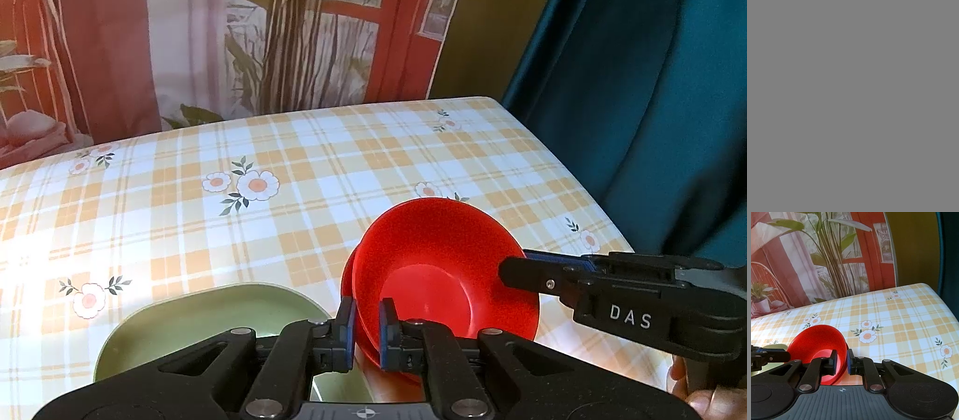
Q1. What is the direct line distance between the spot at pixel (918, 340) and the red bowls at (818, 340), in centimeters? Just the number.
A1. 19.7

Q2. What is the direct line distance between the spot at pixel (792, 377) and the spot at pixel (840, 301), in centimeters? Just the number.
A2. 37.3

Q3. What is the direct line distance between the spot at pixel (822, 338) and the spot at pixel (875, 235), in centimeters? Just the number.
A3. 36.2

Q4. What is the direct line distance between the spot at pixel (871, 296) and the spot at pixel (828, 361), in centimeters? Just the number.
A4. 31.9

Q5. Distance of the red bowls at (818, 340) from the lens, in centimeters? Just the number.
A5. 19.2

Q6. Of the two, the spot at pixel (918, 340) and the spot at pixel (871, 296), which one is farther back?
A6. spot at pixel (871, 296)

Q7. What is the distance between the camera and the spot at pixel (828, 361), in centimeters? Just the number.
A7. 9.8

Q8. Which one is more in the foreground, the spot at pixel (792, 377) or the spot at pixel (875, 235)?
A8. spot at pixel (792, 377)

